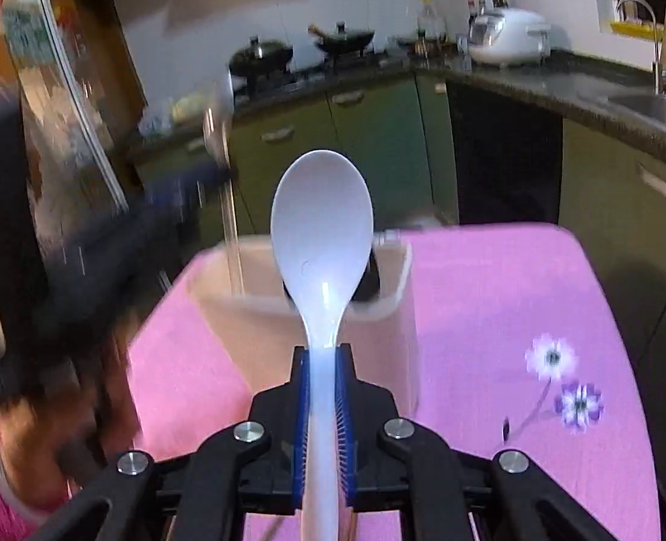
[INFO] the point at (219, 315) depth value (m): 0.23
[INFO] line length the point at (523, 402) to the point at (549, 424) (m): 0.03
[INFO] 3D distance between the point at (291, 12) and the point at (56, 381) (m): 2.04
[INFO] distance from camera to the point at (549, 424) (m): 0.25
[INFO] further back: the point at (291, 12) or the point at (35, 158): point at (291, 12)
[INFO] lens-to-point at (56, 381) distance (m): 0.11
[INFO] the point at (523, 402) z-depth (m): 0.27
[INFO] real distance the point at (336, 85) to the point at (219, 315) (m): 1.40
